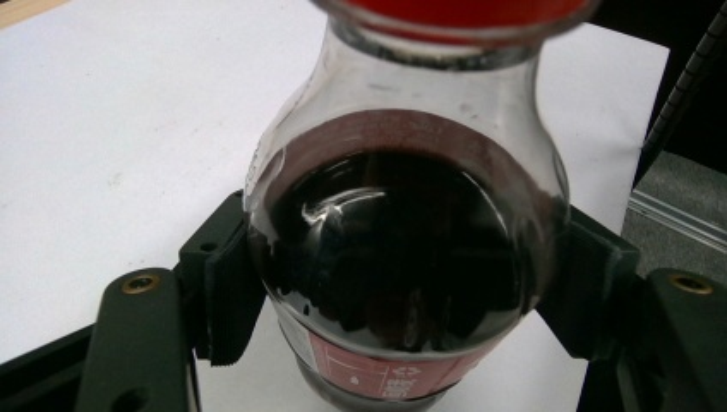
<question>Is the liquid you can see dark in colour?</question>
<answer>Yes, it's very dark.</answer>
<question>Are the camera and the small bottle at (403, 249) less than 0.09 m apart?</question>
<answer>yes</answer>
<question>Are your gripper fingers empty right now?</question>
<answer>No, they're holding a bottle.</answer>
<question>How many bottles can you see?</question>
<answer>Just one.</answer>
